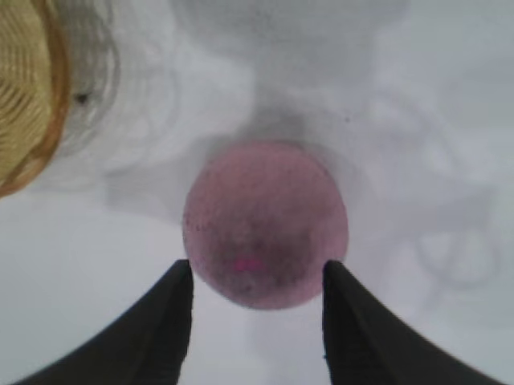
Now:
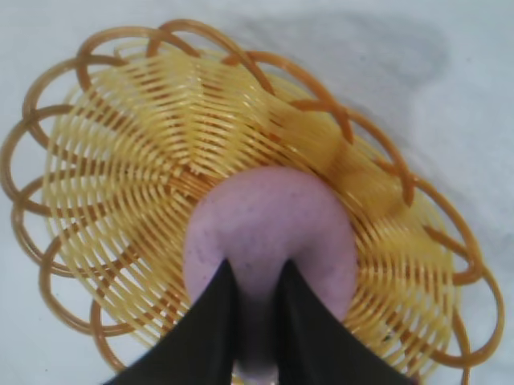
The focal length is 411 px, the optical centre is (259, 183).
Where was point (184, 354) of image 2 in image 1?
on the gripper
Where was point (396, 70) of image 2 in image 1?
out of view
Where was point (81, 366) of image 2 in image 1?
out of view
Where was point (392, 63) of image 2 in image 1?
out of view
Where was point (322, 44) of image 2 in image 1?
out of view
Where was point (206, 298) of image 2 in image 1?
on the gripper
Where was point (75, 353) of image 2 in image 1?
out of view
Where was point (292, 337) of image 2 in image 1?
on the gripper
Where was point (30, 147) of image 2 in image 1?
out of view
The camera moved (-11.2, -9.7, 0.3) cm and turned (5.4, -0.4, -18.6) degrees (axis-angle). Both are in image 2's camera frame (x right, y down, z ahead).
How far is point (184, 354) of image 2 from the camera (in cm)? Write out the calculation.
In image 1: it moves with the camera, so can't triangulate
Depth by eye ~ 7.5 cm
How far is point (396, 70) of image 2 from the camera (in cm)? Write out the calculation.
In image 1: out of view, so can't triangulate
Depth by eye ~ 14.5 cm
